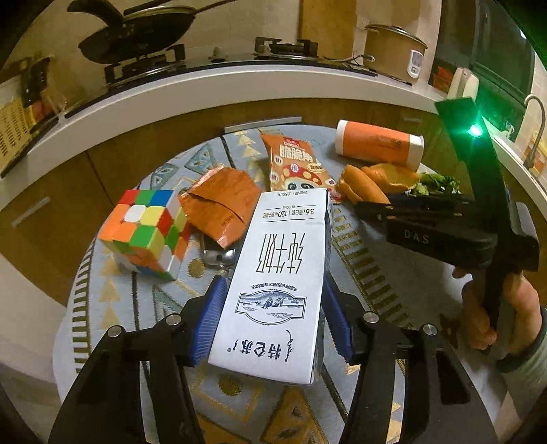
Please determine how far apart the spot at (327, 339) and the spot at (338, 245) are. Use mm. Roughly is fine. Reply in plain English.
The spot at (338, 245) lies at a distance from the spot at (327, 339) of about 88 mm.
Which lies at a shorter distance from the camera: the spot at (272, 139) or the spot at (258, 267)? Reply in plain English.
Weighing the spot at (272, 139) against the spot at (258, 267) for camera distance, the nearer is the spot at (258, 267).
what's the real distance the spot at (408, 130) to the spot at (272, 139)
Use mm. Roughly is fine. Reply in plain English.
The straight-line distance between the spot at (408, 130) and the spot at (272, 139) is 560 mm.
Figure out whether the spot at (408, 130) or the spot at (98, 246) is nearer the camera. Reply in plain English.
Looking at the spot at (98, 246) and the spot at (408, 130), the camera sits closer to the spot at (98, 246).
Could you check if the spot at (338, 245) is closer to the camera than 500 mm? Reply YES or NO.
YES
